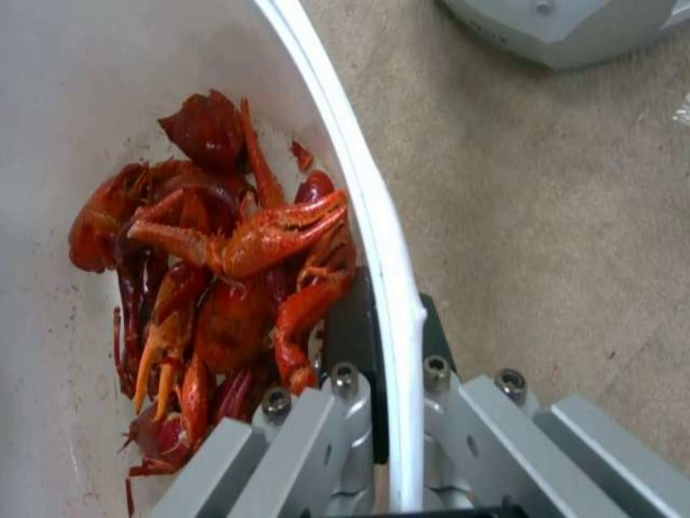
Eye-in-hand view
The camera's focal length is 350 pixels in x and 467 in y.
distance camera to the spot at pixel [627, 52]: 57.8 centimeters
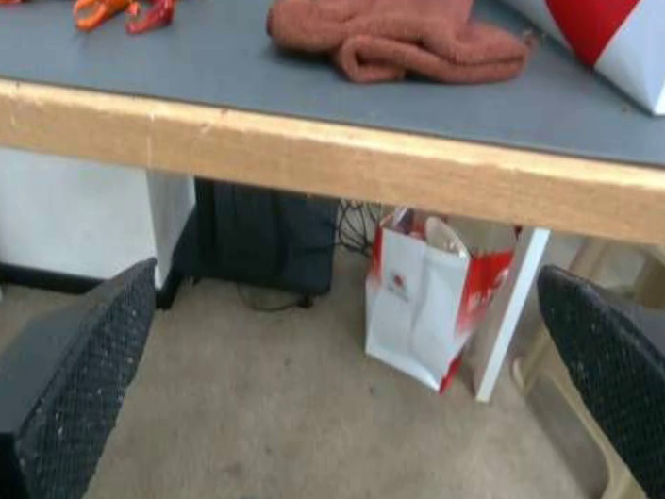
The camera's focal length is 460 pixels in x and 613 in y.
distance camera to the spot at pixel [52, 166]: 101.1 centimeters
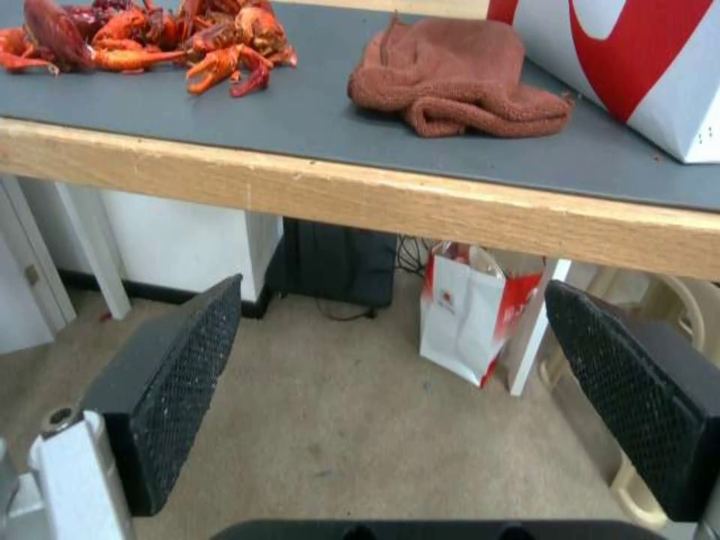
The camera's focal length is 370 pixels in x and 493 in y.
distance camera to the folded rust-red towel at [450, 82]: 22.2 centimeters
